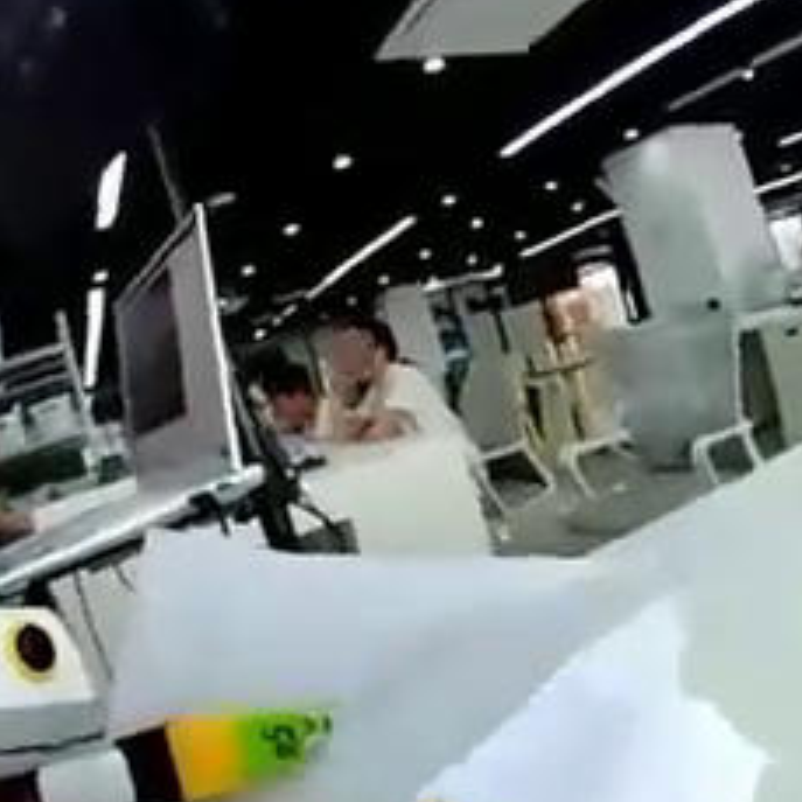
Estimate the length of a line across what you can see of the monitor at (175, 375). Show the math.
Actual span ≈ 23.5 cm
Endpoints: (161, 251), (186, 467)
Span in the image = √((186 − 161)² + (467 − 251)²) = 217 px
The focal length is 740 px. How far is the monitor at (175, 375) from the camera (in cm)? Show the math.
Distance = focal length × actual span ÷ span in the image = 740 × 23.5 ÷ 217 = 80.1 cm
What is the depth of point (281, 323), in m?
5.28
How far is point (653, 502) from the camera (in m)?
2.00
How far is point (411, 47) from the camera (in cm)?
308.2
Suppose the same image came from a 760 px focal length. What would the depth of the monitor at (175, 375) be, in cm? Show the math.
Distance = focal length × actual span ÷ span in the image = 760 × 23.5 ÷ 217 = 82.3 cm
